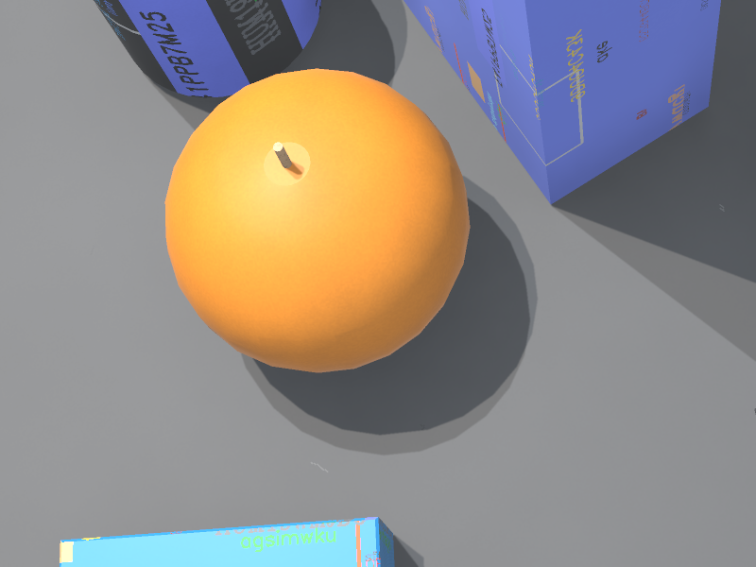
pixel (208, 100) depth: 18.2 inches.
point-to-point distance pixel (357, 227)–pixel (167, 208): 2.3 inches.
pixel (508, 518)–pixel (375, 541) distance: 1.7 inches.
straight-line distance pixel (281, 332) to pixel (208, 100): 4.7 inches.
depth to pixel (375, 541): 14.8 inches.
